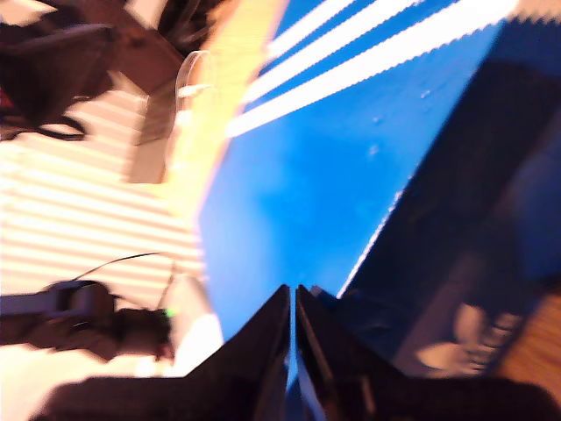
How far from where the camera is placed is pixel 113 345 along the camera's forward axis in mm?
502

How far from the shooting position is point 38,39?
245 millimetres

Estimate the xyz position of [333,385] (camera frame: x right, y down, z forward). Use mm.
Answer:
(9, 32, 73)

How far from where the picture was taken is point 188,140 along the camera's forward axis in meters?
0.725

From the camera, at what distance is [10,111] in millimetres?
255

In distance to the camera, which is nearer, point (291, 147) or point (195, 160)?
point (291, 147)

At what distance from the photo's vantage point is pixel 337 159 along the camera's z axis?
161 millimetres

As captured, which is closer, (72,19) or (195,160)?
(72,19)

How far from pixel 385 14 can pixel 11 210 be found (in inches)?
42.26

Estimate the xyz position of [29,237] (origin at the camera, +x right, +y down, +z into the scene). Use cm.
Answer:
(-64.1, 6.7, 100.2)

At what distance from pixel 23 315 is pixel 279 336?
475 mm

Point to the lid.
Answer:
(306, 193)

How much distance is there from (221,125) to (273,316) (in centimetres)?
53.9

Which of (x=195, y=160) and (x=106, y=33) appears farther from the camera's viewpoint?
(x=195, y=160)

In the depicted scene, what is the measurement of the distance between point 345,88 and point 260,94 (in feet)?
0.298

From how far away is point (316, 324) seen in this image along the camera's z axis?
0.330ft

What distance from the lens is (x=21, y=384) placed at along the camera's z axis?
3.088ft

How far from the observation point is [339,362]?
0.083 metres
